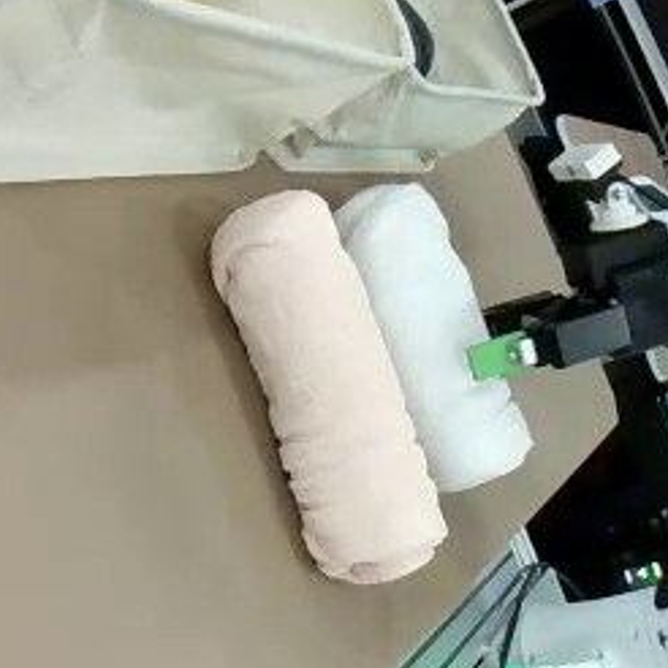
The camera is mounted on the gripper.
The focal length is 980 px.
Prompt: How wide does the hand have to open to take the cream towel at (294, 291) (inches)? Return JSON.
Response: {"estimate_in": 3}

